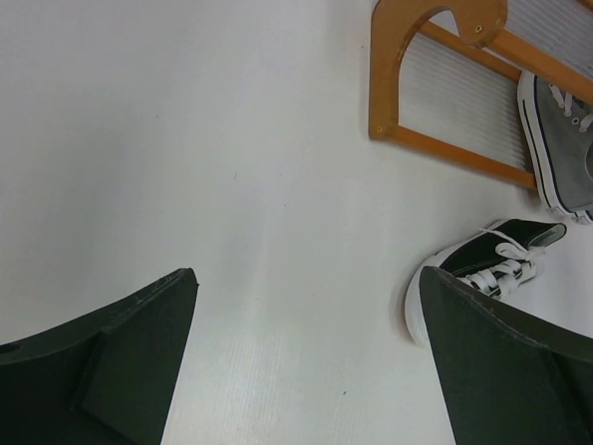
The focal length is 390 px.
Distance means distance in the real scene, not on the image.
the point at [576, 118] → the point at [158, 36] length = 0.544 meters.
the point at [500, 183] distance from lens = 0.558 meters.
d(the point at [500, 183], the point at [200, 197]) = 0.436 meters.
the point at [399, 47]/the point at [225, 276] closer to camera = The point at [225, 276].
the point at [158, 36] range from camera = 0.361 meters.
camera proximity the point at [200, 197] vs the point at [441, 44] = The point at [200, 197].
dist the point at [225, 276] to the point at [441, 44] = 0.445 meters.
